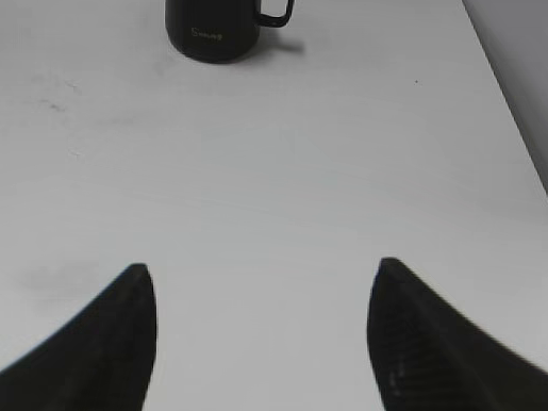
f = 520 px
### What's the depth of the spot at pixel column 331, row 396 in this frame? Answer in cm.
31.8 centimeters

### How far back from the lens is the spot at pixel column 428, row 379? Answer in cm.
8.8 centimeters

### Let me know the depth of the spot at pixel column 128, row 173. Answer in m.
0.394 meters

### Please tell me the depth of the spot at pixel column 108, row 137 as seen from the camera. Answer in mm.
412 millimeters

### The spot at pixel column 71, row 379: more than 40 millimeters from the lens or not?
yes

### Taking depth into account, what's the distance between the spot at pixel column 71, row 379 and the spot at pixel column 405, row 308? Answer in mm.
58 millimeters

